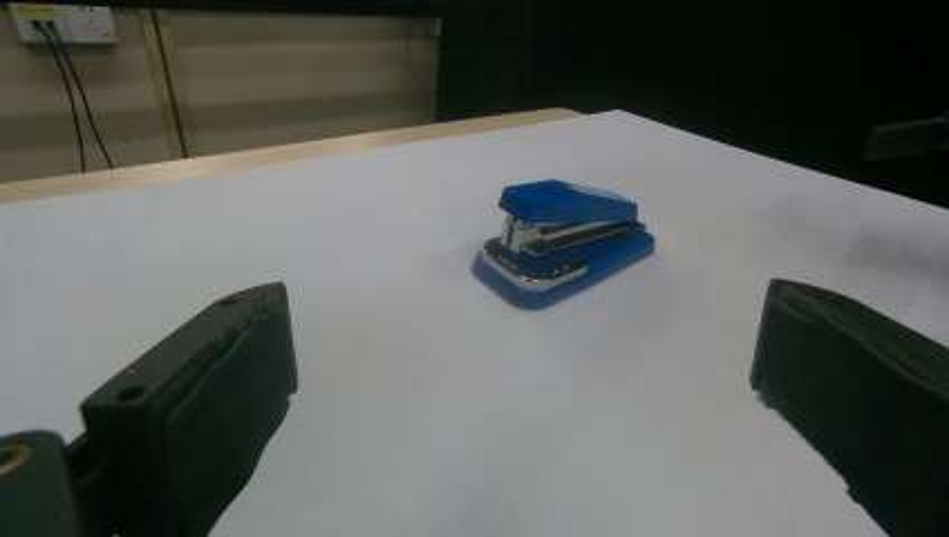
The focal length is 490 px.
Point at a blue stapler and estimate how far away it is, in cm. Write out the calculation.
Location: (574, 238)
Edge pixels: (476, 272), (624, 198)
Size in pixels = sqrt((624 - 476)**2 + (272 - 198)**2) = 165 px
Real size ~ 10.7 cm
Distance from the camera = focal length * real size / size in pixels = 490 * 10.7 / 165 = 31.8 cm
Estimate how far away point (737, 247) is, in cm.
36.9
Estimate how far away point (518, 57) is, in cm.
120.4
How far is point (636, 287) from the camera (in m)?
0.308
